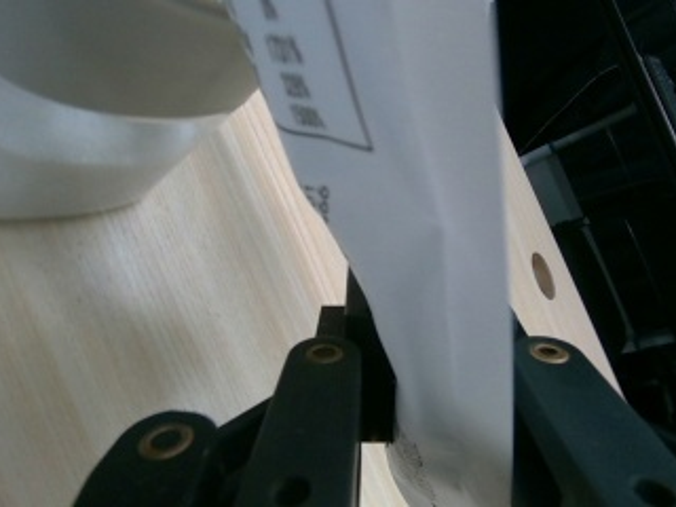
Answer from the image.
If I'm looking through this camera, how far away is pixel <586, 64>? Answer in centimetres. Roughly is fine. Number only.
143
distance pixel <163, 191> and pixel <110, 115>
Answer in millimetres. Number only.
80
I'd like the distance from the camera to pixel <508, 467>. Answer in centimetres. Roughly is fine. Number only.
7
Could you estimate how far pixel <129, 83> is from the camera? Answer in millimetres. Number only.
95
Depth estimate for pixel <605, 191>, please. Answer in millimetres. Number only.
1485
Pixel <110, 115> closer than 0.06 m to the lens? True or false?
False
